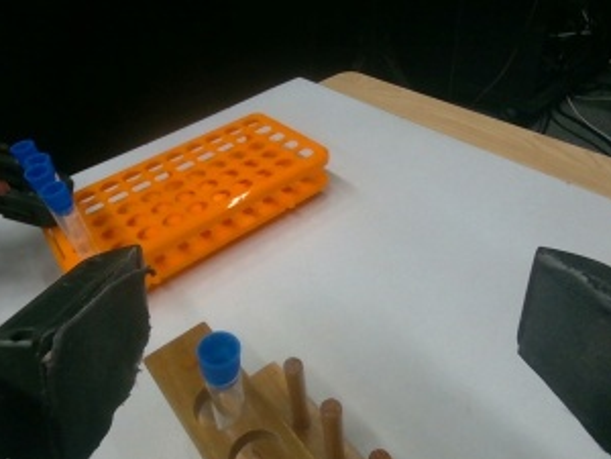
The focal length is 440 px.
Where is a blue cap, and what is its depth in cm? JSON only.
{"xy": [218, 351], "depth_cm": 16.4}
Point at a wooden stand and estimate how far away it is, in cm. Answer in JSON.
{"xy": [275, 451], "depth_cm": 17.8}
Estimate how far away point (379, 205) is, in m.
0.414
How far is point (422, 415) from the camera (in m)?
0.263
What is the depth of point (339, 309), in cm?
33.0
